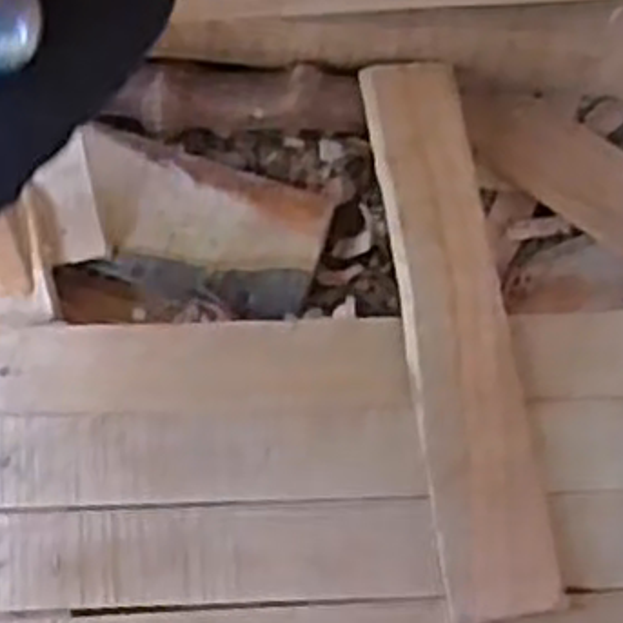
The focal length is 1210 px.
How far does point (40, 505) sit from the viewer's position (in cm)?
63.4

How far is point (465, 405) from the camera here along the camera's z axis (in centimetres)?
67.5

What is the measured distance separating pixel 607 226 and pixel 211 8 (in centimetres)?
27.1

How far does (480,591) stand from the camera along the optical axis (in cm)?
63.8

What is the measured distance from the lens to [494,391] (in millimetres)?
679

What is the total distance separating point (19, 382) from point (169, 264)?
120mm

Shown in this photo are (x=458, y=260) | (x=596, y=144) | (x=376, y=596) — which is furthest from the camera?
(x=596, y=144)

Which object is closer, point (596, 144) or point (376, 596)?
point (376, 596)

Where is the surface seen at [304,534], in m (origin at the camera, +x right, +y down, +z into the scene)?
(-0.004, 0.120, 0.648)

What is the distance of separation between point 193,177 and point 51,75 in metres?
0.447

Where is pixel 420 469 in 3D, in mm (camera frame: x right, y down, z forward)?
(59, 86, 663)

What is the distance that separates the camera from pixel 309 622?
2.071 feet

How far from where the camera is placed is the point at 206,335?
2.251ft

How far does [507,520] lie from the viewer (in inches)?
25.69

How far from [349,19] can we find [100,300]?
0.223 m

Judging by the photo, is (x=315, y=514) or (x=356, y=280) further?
(x=356, y=280)

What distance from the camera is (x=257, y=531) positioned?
2.121 feet

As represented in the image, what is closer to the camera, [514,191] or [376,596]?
[376,596]

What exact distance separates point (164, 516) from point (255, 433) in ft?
0.229

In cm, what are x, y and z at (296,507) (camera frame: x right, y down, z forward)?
(-0.8, 10.6, 65.3)

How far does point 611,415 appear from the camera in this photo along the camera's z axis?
69.9 centimetres

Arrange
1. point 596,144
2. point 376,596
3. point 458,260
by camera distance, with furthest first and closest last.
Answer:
point 596,144
point 458,260
point 376,596

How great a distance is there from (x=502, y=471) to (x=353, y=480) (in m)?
0.080
